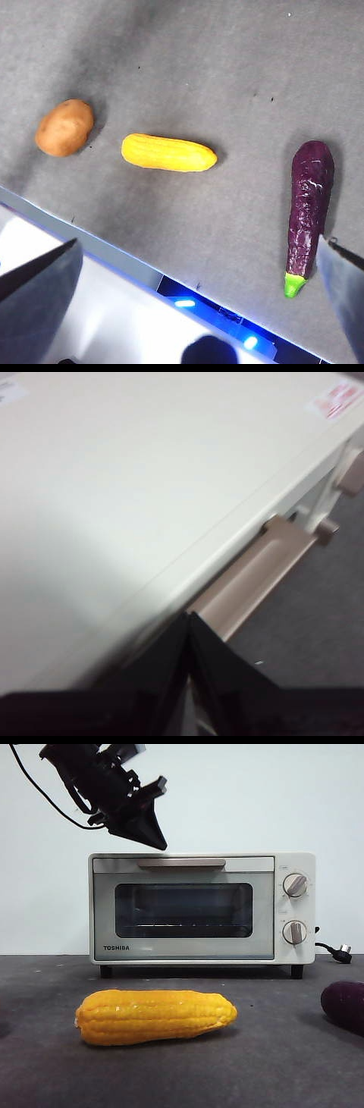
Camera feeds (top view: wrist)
Say the depth of the whole eggplant at x=309, y=208. -> Its depth is about 13.5 in.
Say the depth of pixel x=89, y=149. -> Its depth is about 20.9 in.
Say the depth of pixel x=9, y=298. -> Its depth is about 2.9 in.
Say the depth of pixel x=205, y=238. -> Its depth is about 16.8 in.
Say the depth of pixel x=144, y=224. -> Its depth is about 18.4 in.
Say the depth of pixel x=54, y=190. -> Its depth is about 21.5 in.
The whole eggplant at x=309, y=208 from pixel x=144, y=224, distance? -> It comes to 8.7 in.
What's the camera depth reading for pixel x=340, y=315? -> Maybe 3.8 in.
